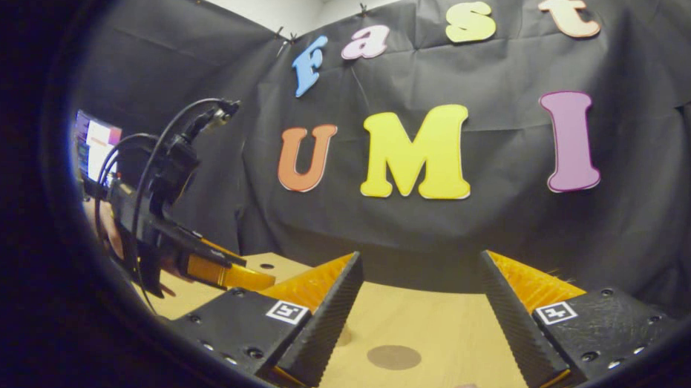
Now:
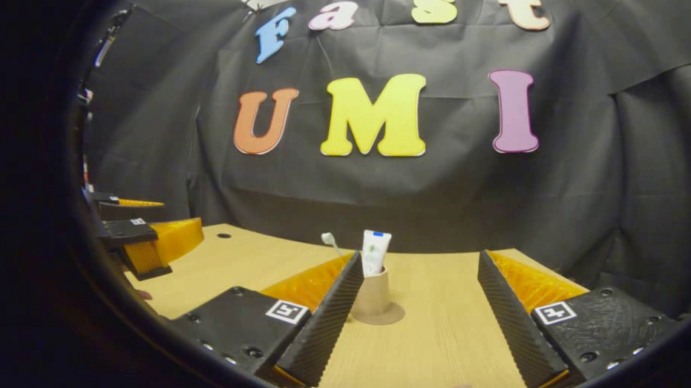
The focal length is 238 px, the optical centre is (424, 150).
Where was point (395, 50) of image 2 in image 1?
[433, 77]
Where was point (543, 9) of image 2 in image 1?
[589, 11]
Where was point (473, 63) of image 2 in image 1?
[520, 85]
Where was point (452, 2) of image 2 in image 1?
[488, 14]
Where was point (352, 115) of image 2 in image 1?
[391, 154]
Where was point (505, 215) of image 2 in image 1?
[558, 261]
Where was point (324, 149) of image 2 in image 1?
[364, 190]
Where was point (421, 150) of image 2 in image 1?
[465, 193]
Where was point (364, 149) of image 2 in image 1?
[405, 191]
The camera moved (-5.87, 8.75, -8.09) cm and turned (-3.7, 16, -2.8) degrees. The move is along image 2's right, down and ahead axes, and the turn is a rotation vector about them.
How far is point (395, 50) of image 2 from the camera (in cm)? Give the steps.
Same point in image 1: (433, 77)
Lens distortion: too large to triangulate
Estimated depth ≈ 82.2 cm
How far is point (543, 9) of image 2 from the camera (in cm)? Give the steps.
Same point in image 1: (589, 11)
Lens distortion: too large to triangulate
Estimated depth ≈ 79.3 cm
